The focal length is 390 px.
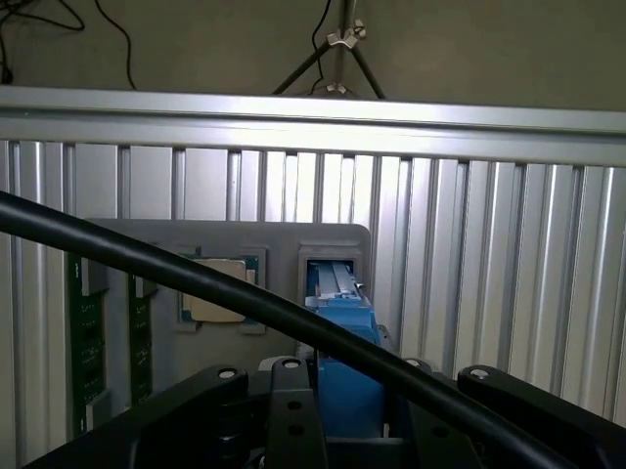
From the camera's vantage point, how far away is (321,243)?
0.25m

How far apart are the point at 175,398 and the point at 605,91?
4.651 ft

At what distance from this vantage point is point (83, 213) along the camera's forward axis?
0.27 metres

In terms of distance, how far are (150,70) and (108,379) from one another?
1068 millimetres

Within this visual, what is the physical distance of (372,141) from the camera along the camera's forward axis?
0.27 meters

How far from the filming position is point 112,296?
0.27 meters

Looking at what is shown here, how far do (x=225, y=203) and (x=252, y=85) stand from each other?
0.94m

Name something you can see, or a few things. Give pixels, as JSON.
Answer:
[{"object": "cable", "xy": [293, 316]}]

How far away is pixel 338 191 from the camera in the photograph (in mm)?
270

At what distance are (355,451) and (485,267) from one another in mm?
224

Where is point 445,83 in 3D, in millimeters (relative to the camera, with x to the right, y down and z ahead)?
(383, -448, 1103)

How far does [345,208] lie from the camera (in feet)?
0.89

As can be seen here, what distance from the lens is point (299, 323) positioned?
8.0 cm

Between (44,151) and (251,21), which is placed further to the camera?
(251,21)

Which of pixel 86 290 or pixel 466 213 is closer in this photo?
pixel 86 290

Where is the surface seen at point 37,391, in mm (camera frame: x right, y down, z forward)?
(-206, 114, 284)

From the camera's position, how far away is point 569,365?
277mm
